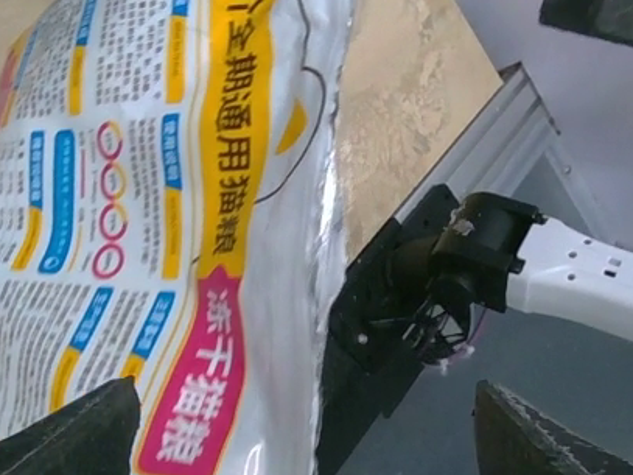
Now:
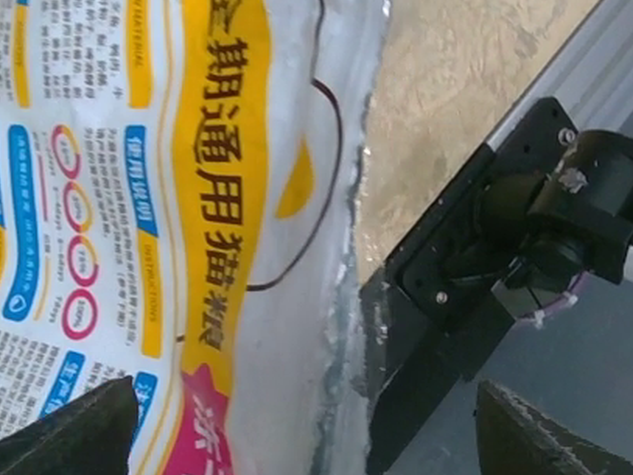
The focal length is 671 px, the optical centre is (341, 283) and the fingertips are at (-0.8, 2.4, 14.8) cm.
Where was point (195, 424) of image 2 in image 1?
[207, 314]
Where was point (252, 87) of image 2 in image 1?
[259, 81]
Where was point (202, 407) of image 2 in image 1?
[216, 296]
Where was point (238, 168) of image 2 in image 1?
[248, 132]
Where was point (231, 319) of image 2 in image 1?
[242, 227]
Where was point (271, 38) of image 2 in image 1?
[273, 51]
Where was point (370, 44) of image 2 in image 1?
[340, 42]
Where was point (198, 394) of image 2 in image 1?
[212, 289]
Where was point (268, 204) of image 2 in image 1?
[270, 148]
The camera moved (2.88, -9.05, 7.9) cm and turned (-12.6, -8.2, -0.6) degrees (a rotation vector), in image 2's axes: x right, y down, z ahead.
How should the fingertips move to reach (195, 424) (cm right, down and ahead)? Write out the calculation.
In image 1: (207, 314)
Lens distortion: small
Without the rotation = (207, 314) rotated by (12.6, 8.2, 0.6) degrees = (304, 165)
Disparity in y = 165 - 424 = -259 px
Pixels from centre = 165 - 283 = -118 px
Depth = (focal length * move down - pixels from centre * move ahead) / disparity = (671 * (-9.05) - (-118) * 7.9) / (-259) = (-6072.55 - (-932.2)) / (-259) = -5140.35 / (-259) = 19.8 cm
Right of the camera = (x - centre x) * depth / focal length = (195 - 341) * 19.8 / 671 = -4.3 cm
Down from the camera = (y - centre y) * depth / focal length = (424 - 283) * 19.8 / 671 = 4.2 cm
Offset = (right, down, depth) - fingertips = (-4.3, 4.2, 19.8) - (-0.8, 2.4, 14.8) = (-3.5, 1.8, 5.0) cm
Is that point where the fingertips would close? no
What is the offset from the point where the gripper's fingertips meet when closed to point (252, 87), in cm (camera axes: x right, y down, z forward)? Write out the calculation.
In image 1: (259, 81)
Lens distortion: small
Without the rotation = (259, 81) rotated by (12.6, 8.2, 0.6) degrees = (356, -93)
Disparity in y = -93 - 87 = -180 px
Pixels from centre = -93 - 283 = -376 px
Depth = (focal length * move down - pixels from centre * move ahead) / disparity = (671 * (-9.05) - (-376) * 7.9) / (-180) = (-6072.55 - (-2970.4)) / (-180) = -3102.15 / (-180) = 17.2 cm
Right of the camera = (x - centre x) * depth / focal length = (252 - 341) * 17.2 / 671 = -2.3 cm
Down from the camera = (y - centre y) * depth / focal length = (87 - 283) * 17.2 / 671 = -5.0 cm
Offset = (right, down, depth) - fingertips = (-2.3, -5.0, 17.2) - (-0.8, 2.4, 14.8) = (-1.5, -7.4, 2.4) cm
Is that point where the fingertips would close? no
